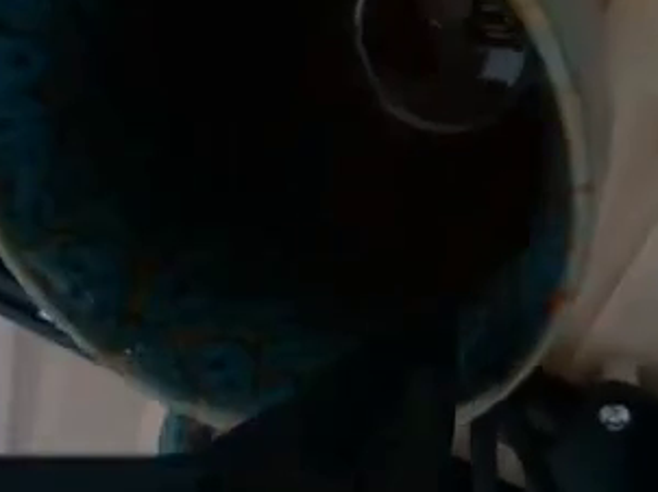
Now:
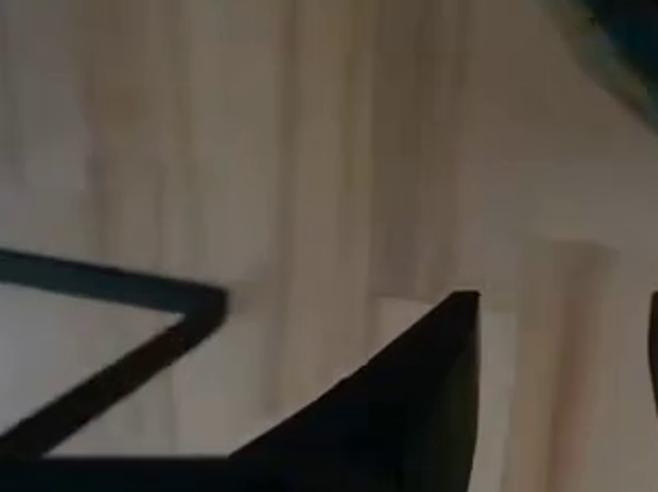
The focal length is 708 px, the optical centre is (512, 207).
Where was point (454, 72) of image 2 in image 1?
out of view
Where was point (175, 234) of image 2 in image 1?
out of view
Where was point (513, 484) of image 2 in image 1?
out of view
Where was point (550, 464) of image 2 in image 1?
out of view
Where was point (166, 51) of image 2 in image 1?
out of view
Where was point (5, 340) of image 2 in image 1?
out of view
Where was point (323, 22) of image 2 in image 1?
out of view
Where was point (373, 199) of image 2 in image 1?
out of view
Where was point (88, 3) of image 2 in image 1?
out of view
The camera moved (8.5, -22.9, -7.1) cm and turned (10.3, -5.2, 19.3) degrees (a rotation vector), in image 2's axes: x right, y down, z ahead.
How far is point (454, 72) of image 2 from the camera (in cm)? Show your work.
Same point in image 1: out of view, so can't triangulate
Depth ≈ 18.3 cm
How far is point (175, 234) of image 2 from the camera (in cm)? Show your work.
Same point in image 1: out of view, so can't triangulate
Depth ≈ 20.9 cm
